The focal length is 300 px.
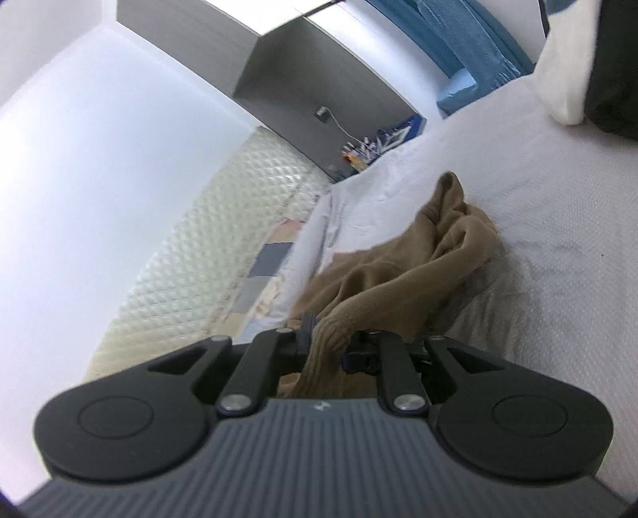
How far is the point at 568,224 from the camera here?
0.285 metres

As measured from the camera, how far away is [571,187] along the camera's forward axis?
304 millimetres

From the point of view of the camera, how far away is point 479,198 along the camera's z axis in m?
0.488

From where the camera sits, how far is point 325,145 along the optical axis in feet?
5.504

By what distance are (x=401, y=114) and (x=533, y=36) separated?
1.271 m

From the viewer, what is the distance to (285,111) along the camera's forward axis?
5.276 feet

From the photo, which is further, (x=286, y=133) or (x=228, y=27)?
(x=286, y=133)

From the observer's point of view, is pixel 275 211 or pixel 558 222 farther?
pixel 275 211

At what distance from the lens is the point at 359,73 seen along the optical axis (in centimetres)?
142.1

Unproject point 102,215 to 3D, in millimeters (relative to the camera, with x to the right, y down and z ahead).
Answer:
(-1017, -159, 1090)

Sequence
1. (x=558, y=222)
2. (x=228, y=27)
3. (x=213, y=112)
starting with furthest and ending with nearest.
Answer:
(x=213, y=112) > (x=228, y=27) > (x=558, y=222)

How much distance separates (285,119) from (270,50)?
1.393 ft

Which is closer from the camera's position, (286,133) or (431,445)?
(431,445)

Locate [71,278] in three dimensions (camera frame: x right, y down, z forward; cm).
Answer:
(-112.2, 12.7, 96.8)

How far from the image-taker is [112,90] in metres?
1.171

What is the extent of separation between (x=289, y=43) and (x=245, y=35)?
411 mm

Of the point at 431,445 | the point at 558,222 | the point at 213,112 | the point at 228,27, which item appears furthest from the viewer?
the point at 213,112

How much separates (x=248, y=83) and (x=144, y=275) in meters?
1.197

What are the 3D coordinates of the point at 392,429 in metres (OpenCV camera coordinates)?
(0.014, 0.036, 0.050)

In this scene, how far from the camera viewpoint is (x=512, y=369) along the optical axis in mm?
62

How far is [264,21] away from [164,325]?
143.8 centimetres

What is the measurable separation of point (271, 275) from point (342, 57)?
121.1 cm

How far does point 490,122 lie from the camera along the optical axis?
1.942 feet
